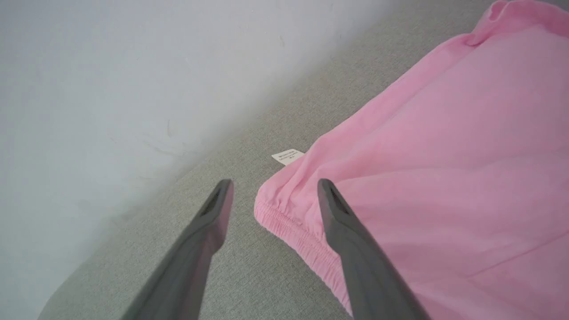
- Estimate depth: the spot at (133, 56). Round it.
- about 25cm
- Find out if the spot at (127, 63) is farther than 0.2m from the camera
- yes
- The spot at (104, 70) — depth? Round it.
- about 24cm
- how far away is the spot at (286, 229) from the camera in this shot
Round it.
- about 19cm
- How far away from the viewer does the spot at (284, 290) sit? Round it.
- about 17cm
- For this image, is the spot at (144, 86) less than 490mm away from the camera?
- yes
